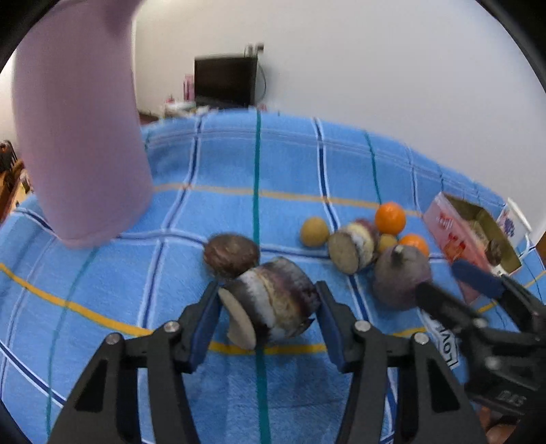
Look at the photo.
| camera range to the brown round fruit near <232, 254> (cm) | 13.2 |
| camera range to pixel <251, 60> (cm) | 115.0 |
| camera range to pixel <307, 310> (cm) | 9.2 |
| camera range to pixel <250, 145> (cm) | 23.3 |
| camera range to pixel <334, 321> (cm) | 8.2 |
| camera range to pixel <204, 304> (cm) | 9.3 |
